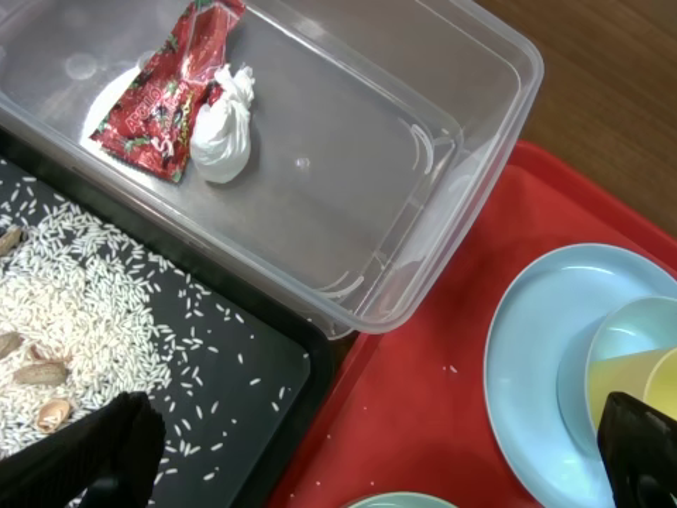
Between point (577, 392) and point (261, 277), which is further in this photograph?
point (577, 392)

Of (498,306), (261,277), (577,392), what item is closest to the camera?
(261,277)

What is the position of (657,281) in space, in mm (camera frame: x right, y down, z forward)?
(235, 20, 314)

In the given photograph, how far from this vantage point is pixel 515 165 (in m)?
0.34

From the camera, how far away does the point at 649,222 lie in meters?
0.33

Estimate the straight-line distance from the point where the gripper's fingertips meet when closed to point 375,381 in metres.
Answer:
0.20

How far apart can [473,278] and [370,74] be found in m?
0.17

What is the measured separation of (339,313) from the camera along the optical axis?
0.647 ft

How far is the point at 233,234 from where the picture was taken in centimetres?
30.0

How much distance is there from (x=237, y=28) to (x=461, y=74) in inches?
6.56

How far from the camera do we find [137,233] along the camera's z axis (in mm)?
291

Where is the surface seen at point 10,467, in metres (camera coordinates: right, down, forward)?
(-0.045, 0.030, 0.068)

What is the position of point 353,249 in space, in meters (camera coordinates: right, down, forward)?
(0.011, -0.003, 0.306)

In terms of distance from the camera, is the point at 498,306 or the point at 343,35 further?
the point at 343,35

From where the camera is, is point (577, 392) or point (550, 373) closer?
point (577, 392)

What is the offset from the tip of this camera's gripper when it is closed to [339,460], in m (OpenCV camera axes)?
(-0.007, 0.089, 0.177)

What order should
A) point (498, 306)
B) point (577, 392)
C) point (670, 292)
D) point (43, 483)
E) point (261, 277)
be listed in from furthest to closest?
point (670, 292) > point (498, 306) > point (577, 392) > point (261, 277) > point (43, 483)

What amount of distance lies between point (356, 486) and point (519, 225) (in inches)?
8.22

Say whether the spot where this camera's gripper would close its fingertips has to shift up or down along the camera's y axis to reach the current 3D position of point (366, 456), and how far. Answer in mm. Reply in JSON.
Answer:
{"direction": "down", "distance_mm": 88}

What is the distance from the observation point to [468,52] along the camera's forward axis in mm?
267

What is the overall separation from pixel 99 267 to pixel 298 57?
0.20 metres

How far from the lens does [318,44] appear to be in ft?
1.12

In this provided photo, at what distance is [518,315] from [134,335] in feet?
0.79

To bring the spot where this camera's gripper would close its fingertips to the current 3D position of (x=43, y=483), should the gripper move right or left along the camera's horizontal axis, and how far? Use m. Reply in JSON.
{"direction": "left", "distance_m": 0.050}

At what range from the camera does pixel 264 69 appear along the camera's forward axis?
33.3 centimetres

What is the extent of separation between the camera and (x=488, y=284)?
1.023ft

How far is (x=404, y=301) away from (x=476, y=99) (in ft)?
0.55
